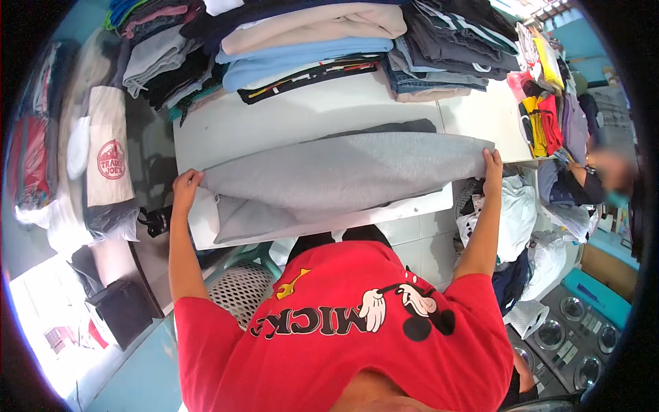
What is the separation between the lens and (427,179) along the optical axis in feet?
1.465

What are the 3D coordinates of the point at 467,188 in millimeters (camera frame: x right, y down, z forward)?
(841, -115, 1018)

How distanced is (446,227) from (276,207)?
1.189 metres

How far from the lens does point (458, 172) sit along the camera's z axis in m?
0.420

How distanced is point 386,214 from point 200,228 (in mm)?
540

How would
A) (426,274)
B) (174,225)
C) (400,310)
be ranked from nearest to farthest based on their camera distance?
(400,310) < (174,225) < (426,274)

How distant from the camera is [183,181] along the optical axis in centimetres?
39.8

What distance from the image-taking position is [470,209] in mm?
901

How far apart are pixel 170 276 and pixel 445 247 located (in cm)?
145.0

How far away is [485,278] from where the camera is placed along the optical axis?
0.905ft

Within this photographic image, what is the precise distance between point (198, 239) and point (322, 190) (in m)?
0.415

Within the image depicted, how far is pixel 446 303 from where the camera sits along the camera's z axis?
0.230m

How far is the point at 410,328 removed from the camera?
0.210 m

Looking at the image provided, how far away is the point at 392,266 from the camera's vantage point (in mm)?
350

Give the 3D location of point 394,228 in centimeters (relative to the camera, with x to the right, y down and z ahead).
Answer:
(44.0, 13.0, 125.1)

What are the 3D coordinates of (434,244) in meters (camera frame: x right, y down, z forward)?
(0.733, 0.243, 1.241)

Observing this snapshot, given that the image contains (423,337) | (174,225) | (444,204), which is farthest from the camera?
(444,204)

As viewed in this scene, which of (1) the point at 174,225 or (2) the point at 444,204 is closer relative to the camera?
(1) the point at 174,225

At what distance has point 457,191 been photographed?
111.1 cm

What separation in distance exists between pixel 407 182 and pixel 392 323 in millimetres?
323

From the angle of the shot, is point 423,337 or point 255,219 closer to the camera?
point 423,337

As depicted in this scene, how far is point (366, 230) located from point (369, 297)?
49.5cm

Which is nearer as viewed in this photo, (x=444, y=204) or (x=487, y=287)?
(x=487, y=287)
